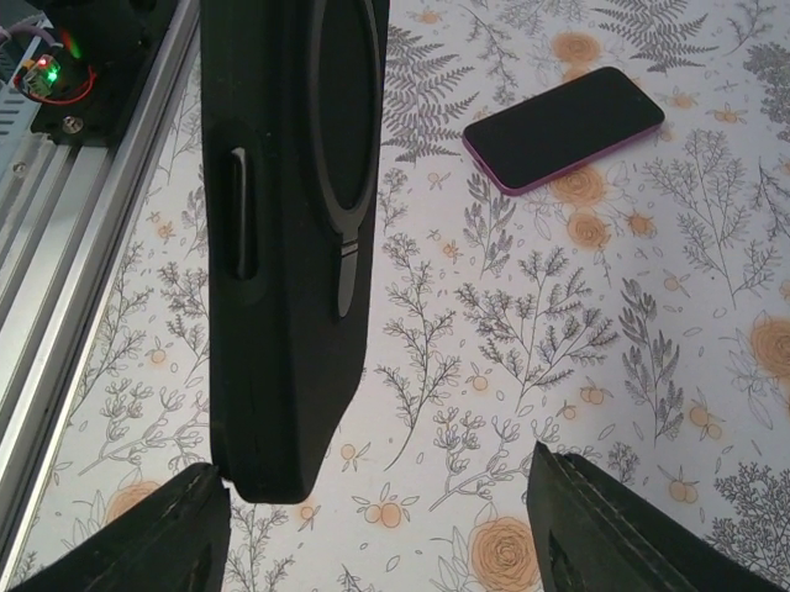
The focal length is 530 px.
Query: Sliding the camera sideways to get the pink-edged phone out of the shot quickest, which way should it move, left or right? Answer in JSON.
Result: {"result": "left"}
Query: Relative to the pink-edged phone, is the camera's pointing error a leftward one? Answer in JSON.
Result: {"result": "yes"}
